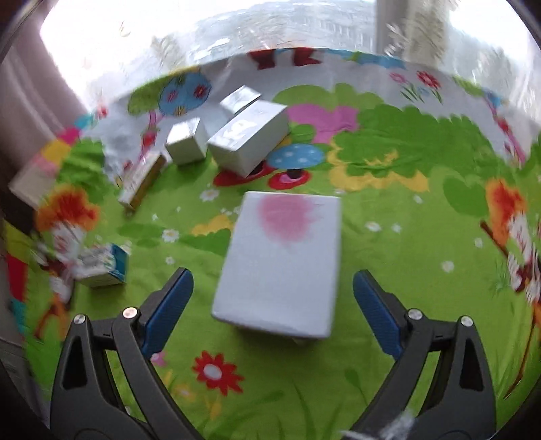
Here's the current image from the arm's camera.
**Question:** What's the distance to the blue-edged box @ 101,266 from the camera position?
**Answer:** about 14.8 centimetres

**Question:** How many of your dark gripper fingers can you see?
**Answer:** Two fingers

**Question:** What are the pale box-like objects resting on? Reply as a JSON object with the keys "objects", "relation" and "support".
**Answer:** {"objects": "pale box-like objects", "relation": "on", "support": "patterned cloth"}

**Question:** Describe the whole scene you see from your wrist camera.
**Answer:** A colourful, mostly green cloth printed with flowers and cartoon-like figures covers the surface below you. Several small, pale, box-like objects rest on it, and a white one with a pinkish smudge on top is nearest to your gripper. The edges of the view are blurry, with pale, see-through-looking material in the background.

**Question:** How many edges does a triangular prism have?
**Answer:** Nine edges

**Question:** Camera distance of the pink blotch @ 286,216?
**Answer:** about 13.1 centimetres

